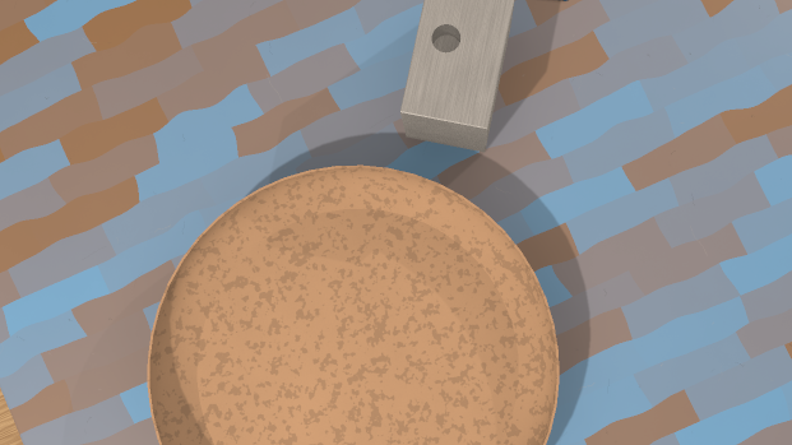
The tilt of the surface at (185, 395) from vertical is 58 degrees.
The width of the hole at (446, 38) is 1.4 cm.
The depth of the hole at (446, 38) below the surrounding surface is 1.3 cm.
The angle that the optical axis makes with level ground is 80 degrees.
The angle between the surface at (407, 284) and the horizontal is 0 degrees.
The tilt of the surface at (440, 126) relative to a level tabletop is 90 degrees.
